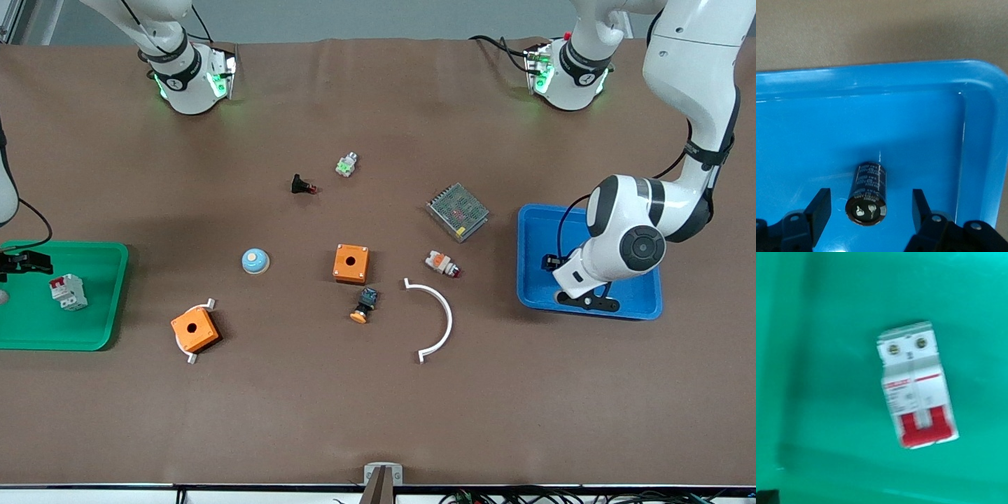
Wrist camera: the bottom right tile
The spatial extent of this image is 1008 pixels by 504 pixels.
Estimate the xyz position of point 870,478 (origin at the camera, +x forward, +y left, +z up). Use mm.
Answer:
(345, 8, -80)

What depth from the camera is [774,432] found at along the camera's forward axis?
33.3cm

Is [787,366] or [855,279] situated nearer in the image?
[855,279]

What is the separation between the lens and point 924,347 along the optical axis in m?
0.271

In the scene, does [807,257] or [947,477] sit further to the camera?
[947,477]

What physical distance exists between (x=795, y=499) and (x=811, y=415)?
6.6 centimetres

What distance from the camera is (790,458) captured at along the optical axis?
13.53 inches

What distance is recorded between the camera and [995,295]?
286mm

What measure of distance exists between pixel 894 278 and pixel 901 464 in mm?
147

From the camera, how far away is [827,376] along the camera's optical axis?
31.8 centimetres

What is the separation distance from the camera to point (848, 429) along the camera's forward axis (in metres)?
0.331

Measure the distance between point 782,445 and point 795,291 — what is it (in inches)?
4.82

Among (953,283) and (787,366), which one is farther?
(787,366)

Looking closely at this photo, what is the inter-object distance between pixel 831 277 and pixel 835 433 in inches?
4.74

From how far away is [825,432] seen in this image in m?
0.334

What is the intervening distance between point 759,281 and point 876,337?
0.087m

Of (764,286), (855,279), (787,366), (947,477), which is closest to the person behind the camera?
(764,286)

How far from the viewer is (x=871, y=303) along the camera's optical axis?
29.6cm

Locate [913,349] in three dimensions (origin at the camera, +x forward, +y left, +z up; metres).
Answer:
(0.271, -0.021, 0.019)

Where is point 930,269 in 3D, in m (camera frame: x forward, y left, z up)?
(0.284, -0.034, 0.075)

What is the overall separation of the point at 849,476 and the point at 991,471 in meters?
0.114

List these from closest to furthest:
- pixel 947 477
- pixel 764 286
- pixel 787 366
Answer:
pixel 764 286 < pixel 787 366 < pixel 947 477

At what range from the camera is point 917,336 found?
27.2cm
